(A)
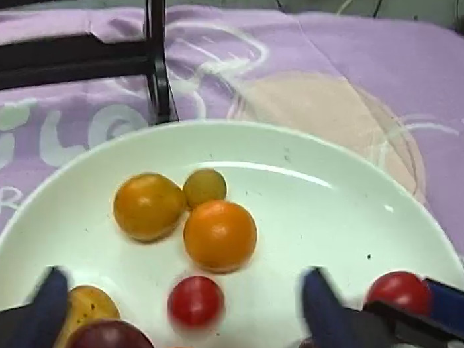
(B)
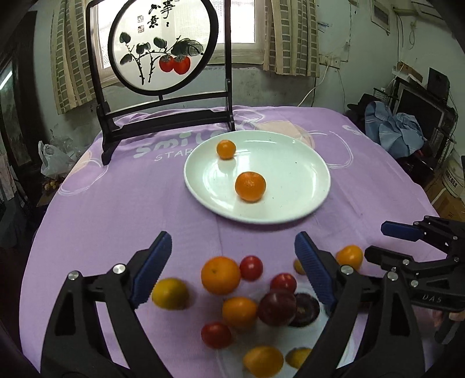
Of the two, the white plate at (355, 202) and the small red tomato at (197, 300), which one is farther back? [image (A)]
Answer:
white plate
